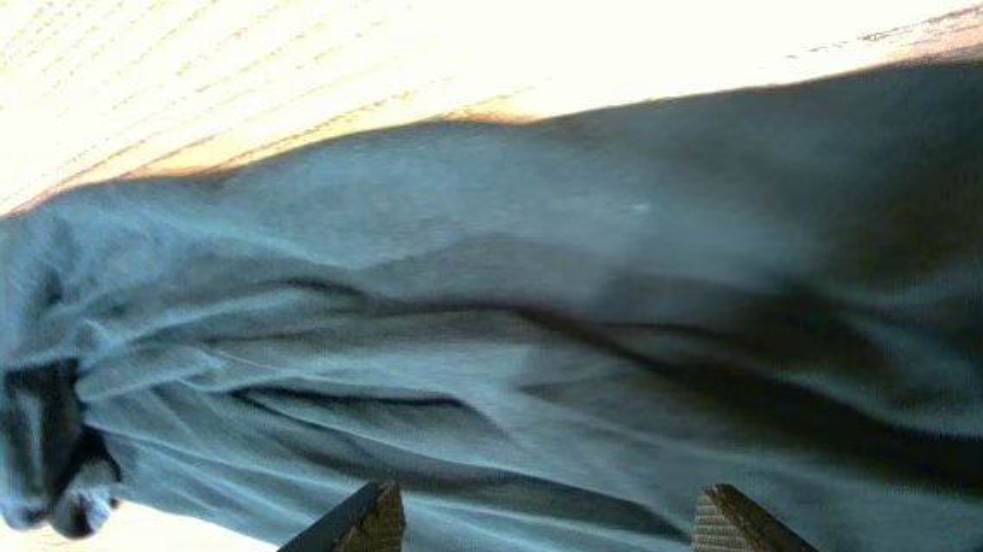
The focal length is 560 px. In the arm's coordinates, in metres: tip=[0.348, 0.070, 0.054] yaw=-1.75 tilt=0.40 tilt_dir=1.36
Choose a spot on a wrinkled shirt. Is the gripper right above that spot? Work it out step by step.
Wrinkled shirt: pixel (569, 311)
Spot straight below the gripper: (638, 358)
Offset right in the image ~ -0.021 m
Offset up in the image ~ 0.008 m
Image right, in the arm's axes = (cos(yaw), sin(yaw)) = (cos(-1.75), sin(-1.75)) = (-0.178, -0.984)
Image up, in the arm's axes = (-sin(yaw), cos(yaw)) = (0.984, -0.178)
Move = offset right * image right + offset up * image up = -0.021 * (-0.178, -0.984) + 0.008 * (0.984, -0.178) = (0.012, 0.019) m
Target = tip + move = (0.348, 0.070) + (0.012, 0.019) = (0.360, 0.089) m
Length of the move = sqrt(0.012**2 + 0.019**2) = 0.022 m
Lined up (within 0.02 m)? 0.022 >= 0.02, so no
